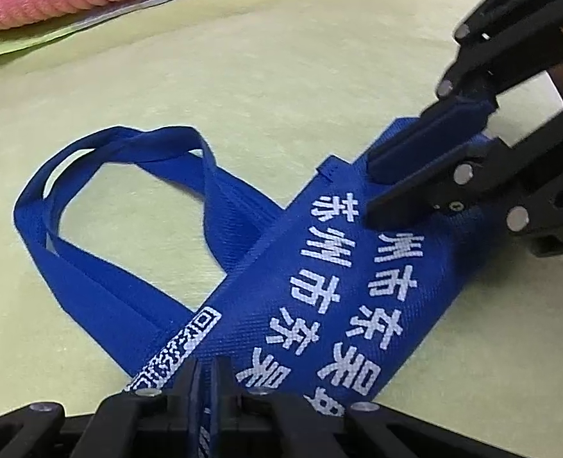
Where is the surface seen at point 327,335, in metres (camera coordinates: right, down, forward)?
(0.017, 0.038, 0.168)

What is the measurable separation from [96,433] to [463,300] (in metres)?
0.158

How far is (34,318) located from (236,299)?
0.389 feet

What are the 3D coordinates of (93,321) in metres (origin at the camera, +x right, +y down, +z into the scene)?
(-0.082, 0.041, 0.197)

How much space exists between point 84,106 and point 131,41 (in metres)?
0.101

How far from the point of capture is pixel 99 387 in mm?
189

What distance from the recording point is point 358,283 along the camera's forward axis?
17.8 centimetres

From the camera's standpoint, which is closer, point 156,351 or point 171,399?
point 171,399

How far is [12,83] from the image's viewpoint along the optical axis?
0.418 metres

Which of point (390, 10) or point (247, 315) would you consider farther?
point (390, 10)

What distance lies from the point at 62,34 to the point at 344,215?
15.95 inches

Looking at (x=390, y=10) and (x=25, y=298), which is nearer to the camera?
(x=25, y=298)

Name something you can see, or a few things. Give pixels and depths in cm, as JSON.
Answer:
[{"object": "blue shopping bag", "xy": [349, 304], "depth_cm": 17.4}]

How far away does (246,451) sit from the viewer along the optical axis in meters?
0.097

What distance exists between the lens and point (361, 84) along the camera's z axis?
0.917 feet

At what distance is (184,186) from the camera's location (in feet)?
0.819

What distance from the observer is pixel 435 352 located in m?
0.182

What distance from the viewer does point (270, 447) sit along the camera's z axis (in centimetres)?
9.7
